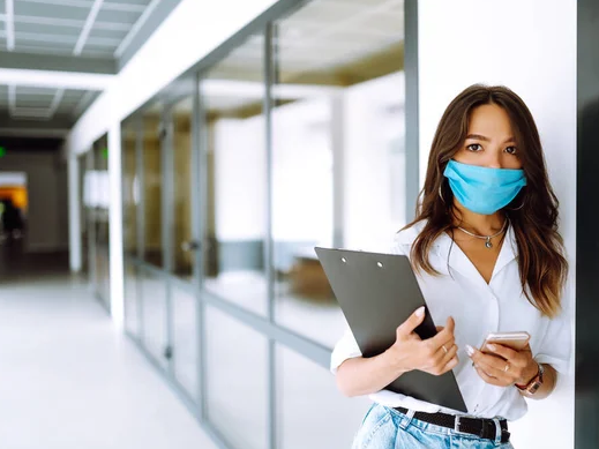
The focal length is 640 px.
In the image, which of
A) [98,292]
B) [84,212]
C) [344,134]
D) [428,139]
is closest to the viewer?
[428,139]

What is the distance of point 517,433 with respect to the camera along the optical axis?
1.84 meters

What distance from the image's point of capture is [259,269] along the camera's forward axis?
12.7 ft

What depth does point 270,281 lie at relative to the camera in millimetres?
3610

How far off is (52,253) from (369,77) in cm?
1991

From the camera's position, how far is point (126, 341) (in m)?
7.72

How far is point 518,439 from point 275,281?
195 centimetres

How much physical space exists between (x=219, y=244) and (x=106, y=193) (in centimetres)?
599

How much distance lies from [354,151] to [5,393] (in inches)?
174

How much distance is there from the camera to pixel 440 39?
2.08 m

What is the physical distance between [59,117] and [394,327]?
46.5 feet

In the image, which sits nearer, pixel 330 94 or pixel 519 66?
pixel 519 66

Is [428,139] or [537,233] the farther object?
[428,139]

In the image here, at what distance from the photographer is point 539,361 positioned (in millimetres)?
1607

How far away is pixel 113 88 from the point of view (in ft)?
28.4

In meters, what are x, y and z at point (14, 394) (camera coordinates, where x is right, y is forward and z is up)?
(-2.53, 5.66, -1.50)

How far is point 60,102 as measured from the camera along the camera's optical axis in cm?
1171

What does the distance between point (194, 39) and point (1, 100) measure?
26.7 feet

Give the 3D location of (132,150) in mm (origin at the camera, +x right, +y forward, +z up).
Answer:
(-2017, 7684, 890)

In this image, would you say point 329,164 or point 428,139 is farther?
point 329,164

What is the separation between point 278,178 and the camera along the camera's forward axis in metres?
3.58

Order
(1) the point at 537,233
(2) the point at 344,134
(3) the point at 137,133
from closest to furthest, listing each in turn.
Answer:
(1) the point at 537,233, (2) the point at 344,134, (3) the point at 137,133

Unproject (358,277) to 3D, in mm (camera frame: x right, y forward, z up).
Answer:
(132, 1427, -119)
